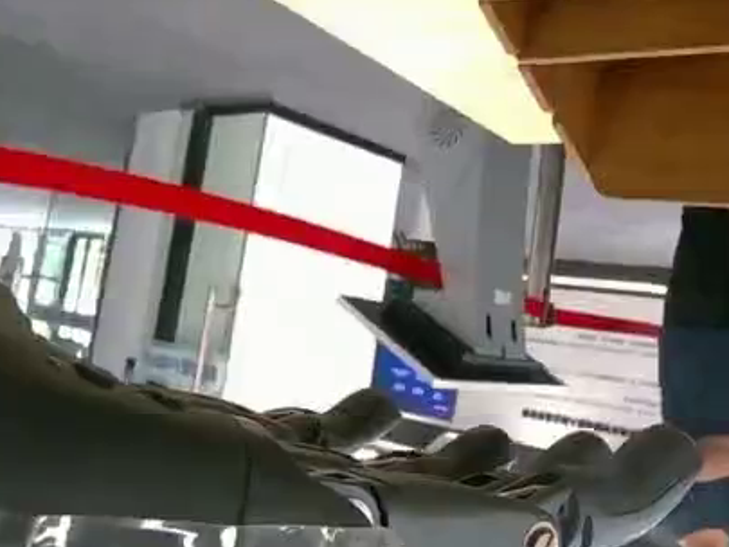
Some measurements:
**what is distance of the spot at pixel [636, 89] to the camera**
approx. 0.254m

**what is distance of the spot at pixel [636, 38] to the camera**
approx. 0.203m

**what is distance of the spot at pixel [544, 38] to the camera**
approx. 0.220m

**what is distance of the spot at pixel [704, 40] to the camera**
approx. 0.192m

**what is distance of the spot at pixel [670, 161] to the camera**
approx. 0.242m

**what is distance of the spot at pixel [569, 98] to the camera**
approx. 0.246m

